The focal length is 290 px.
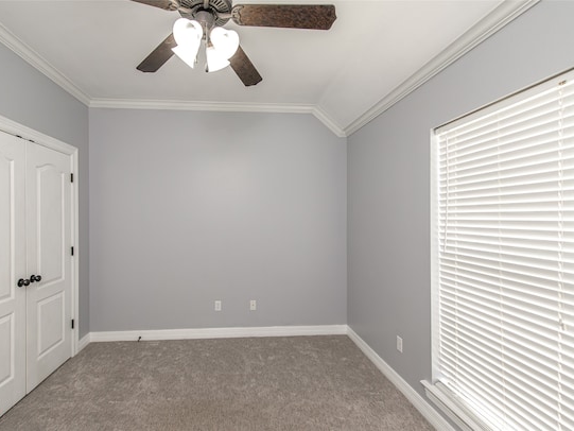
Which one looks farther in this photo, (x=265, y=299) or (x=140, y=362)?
(x=265, y=299)

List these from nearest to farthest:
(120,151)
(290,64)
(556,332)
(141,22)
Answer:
1. (556,332)
2. (141,22)
3. (290,64)
4. (120,151)

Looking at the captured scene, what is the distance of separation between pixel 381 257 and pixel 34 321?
3.01 m

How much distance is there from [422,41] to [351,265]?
2.32m

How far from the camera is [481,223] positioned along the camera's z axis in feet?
5.53

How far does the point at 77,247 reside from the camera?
2.92 m

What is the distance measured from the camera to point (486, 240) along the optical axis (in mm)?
1647

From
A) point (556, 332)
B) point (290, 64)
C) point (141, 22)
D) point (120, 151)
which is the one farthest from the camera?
point (120, 151)

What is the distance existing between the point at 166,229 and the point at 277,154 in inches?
61.8

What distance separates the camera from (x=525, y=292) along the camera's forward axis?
1.42 metres

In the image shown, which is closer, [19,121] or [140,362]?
[19,121]

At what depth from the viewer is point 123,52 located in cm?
228

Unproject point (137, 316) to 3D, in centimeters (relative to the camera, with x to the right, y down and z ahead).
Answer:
(-171, 115, 326)

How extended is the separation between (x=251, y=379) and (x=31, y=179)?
8.03 ft

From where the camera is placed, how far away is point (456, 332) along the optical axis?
6.08 ft

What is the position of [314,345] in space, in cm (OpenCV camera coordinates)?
(30, 143, 322)

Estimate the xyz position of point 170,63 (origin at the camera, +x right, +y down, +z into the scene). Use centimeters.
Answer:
(-100, -130, 246)

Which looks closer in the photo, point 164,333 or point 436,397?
point 436,397

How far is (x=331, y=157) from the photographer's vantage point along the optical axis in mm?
3581

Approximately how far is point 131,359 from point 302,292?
193 cm

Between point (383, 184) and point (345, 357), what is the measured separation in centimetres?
176

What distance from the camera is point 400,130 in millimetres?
2446

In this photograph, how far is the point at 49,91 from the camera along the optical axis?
2484mm
